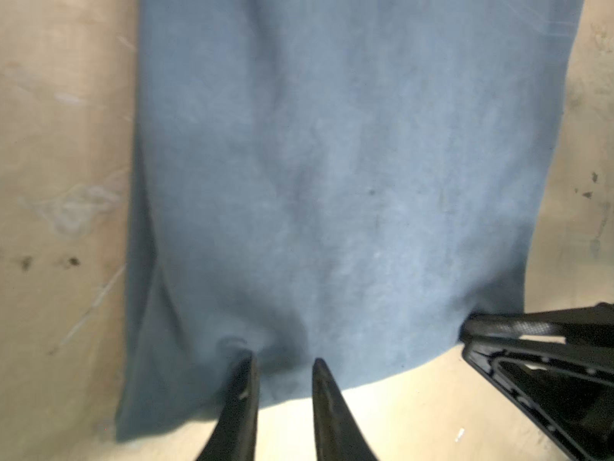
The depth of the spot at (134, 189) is 7.7 cm.
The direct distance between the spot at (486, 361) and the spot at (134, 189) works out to 18.4 cm.
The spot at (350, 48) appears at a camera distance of 9.0 cm.
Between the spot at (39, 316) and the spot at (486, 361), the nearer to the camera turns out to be the spot at (39, 316).
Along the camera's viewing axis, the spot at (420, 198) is 11.8 cm out.
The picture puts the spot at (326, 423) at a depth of 6.9 cm.
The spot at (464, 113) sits 12.6 cm from the camera.
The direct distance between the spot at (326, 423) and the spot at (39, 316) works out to 8.6 cm.
